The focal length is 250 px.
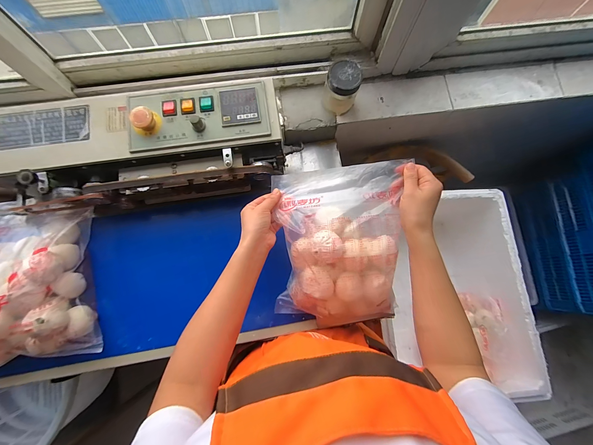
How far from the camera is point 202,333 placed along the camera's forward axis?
341 mm

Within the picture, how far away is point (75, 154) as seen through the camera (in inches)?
17.35

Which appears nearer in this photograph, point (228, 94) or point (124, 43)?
point (228, 94)

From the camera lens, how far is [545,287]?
44.79 inches

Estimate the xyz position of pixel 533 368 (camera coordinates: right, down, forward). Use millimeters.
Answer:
(630, 388, 676)

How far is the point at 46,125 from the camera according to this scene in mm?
447

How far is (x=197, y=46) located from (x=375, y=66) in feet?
1.465

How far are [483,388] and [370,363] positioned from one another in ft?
0.509

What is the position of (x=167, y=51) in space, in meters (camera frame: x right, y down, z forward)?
(-0.307, -0.406, 0.603)

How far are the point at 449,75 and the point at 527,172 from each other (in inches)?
30.61

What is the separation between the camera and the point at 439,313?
0.370 meters

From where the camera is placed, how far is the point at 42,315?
409 millimetres

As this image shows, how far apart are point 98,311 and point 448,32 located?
3.190 ft

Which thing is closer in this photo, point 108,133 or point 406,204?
point 406,204

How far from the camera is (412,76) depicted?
0.704 m

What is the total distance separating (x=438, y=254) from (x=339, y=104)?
445 mm

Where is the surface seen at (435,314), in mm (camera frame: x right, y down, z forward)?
(205, 136, 375)

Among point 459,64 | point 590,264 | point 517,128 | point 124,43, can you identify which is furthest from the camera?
point 517,128

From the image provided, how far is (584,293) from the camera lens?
97.8cm

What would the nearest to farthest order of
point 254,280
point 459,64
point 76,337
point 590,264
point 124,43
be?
point 254,280 < point 76,337 < point 124,43 < point 459,64 < point 590,264

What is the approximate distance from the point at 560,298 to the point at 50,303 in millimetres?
1694

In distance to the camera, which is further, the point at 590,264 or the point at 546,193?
the point at 546,193

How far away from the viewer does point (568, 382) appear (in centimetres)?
113.3
